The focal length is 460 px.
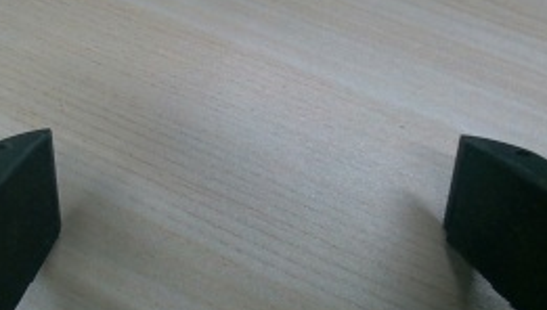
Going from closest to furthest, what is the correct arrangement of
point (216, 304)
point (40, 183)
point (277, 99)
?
point (40, 183), point (216, 304), point (277, 99)

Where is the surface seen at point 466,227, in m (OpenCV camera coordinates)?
(0.036, 0.013, 0.093)

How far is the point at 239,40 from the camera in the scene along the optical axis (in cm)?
13.4

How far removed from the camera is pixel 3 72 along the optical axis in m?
0.119

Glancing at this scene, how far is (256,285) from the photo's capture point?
0.105 metres

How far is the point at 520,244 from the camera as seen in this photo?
0.264ft

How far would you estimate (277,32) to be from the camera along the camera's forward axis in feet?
0.451

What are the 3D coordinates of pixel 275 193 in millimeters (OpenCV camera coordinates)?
(0, 9, 115)

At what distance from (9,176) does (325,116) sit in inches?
3.27

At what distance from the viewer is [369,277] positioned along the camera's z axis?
0.359ft

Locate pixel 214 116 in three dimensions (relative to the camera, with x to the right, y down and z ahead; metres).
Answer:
(-0.016, -0.011, 0.122)

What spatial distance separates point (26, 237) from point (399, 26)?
0.120 metres

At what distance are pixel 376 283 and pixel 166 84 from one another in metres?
0.073

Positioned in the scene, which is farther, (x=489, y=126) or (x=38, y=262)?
(x=489, y=126)

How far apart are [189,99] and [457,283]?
79 mm

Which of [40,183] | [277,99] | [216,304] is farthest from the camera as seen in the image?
[277,99]

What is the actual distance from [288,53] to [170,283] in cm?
7.2

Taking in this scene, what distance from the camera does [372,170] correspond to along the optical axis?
122 millimetres

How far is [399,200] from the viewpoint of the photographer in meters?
0.119

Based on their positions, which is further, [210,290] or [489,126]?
[489,126]

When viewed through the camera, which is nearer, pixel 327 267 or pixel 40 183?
pixel 40 183

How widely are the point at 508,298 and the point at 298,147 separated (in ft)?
0.183

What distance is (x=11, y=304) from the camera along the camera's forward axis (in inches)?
2.71
